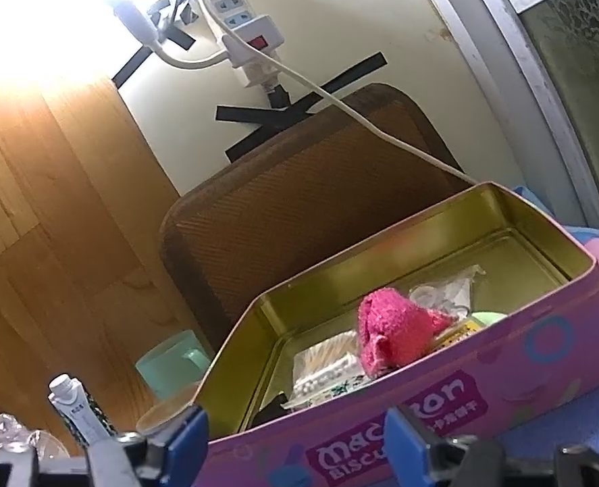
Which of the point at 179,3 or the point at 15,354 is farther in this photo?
the point at 15,354

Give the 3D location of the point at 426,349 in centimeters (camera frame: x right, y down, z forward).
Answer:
(9.2, 7.6, 35.3)

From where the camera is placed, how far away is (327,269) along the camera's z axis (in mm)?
573

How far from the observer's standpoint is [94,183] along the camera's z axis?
601 millimetres

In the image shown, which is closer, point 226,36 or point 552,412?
point 552,412

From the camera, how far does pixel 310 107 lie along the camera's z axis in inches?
23.95

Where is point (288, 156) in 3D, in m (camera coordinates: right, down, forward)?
(-0.013, -0.103, 0.590)

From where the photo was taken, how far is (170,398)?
0.500m

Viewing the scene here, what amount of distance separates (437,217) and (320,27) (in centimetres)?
28.4

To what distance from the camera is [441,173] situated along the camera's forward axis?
1.978 feet

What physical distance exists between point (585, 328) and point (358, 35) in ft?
1.606

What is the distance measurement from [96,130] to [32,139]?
0.305 feet

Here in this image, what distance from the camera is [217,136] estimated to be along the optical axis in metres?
0.609

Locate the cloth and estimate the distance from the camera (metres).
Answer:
[392, 329], 0.341 metres

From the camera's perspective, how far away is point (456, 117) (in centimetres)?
63.0

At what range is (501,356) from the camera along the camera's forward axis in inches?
9.69

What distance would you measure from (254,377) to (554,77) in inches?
19.42

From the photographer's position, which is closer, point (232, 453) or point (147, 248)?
point (232, 453)
